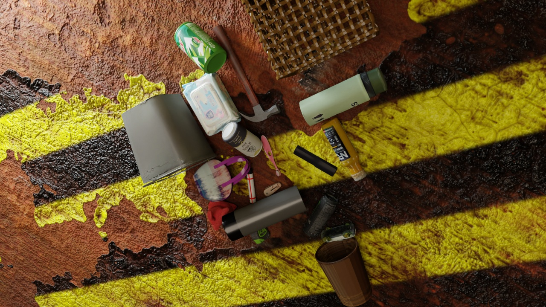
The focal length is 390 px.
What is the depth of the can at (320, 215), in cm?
117.0
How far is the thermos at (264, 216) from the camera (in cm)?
116.3
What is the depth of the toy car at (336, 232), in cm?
117.3
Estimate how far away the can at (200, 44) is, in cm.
110.9
